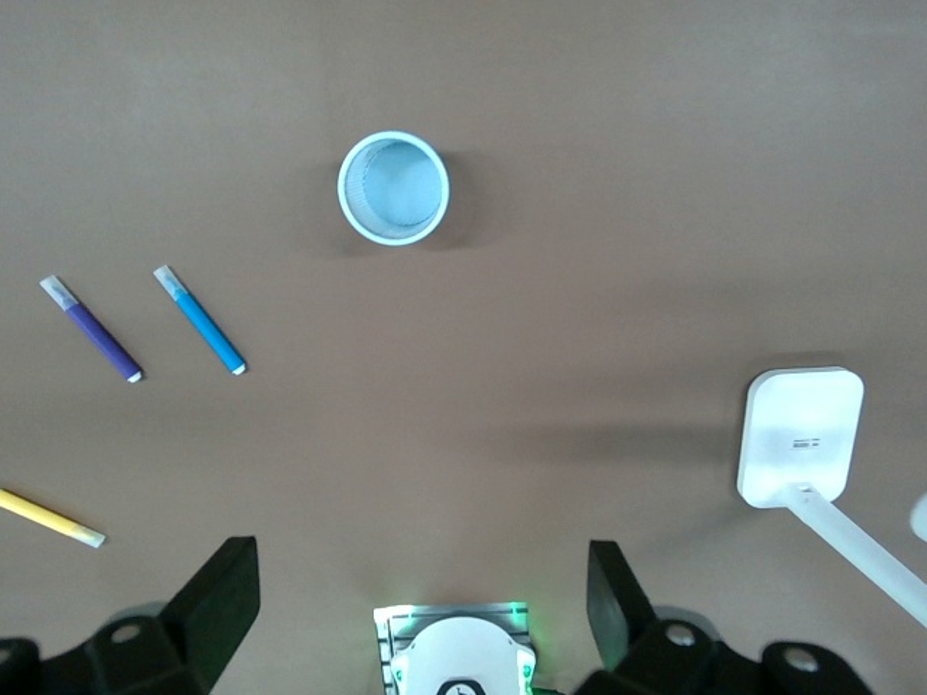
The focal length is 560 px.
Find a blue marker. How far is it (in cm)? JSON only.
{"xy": [194, 312], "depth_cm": 57.9}
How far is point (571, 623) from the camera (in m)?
0.72
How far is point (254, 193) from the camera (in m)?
0.55
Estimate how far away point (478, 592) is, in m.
0.71
